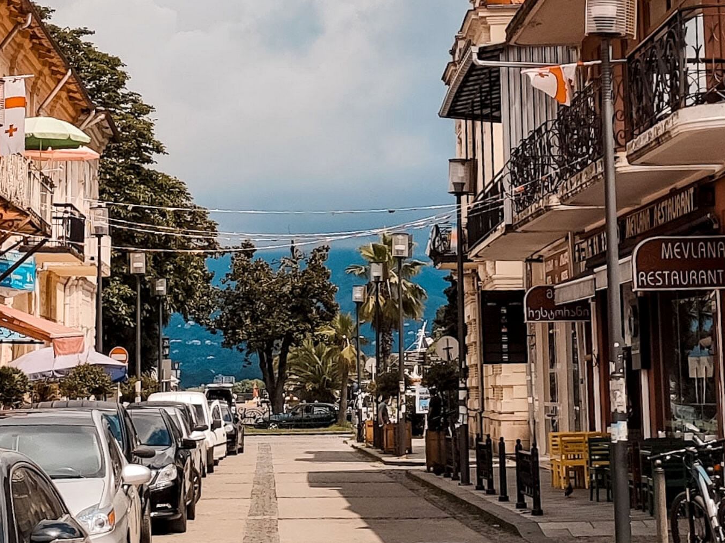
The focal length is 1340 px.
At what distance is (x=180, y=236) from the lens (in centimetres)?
5702

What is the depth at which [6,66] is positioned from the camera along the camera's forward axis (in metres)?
31.6

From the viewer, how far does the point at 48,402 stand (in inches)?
710

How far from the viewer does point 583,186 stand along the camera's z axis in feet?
59.6

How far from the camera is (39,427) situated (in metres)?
10.8

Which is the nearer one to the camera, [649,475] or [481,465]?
[649,475]

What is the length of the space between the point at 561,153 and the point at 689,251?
4315 mm

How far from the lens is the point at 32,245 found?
112 ft

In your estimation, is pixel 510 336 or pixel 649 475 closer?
pixel 649 475

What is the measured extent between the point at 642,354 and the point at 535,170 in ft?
11.8

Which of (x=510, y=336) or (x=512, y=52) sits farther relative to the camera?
(x=510, y=336)

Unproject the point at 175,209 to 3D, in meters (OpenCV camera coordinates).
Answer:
(-7.53, -2.48, 53.73)

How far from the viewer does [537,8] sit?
20782mm

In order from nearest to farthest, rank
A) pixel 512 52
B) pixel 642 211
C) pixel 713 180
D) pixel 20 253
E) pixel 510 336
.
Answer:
1. pixel 713 180
2. pixel 642 211
3. pixel 512 52
4. pixel 510 336
5. pixel 20 253

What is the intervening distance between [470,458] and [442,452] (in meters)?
7.89

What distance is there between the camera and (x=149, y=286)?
56.0 metres

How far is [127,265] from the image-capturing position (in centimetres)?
5457

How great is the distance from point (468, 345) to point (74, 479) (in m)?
30.8

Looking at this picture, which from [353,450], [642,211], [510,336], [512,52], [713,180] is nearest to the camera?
[713,180]

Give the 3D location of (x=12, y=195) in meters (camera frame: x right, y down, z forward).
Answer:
(-6.85, -1.50, 25.93)

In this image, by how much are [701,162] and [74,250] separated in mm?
23924

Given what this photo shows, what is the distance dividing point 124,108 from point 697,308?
41272mm

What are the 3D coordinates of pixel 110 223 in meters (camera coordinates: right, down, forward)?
(-9.97, -1.89, 52.72)
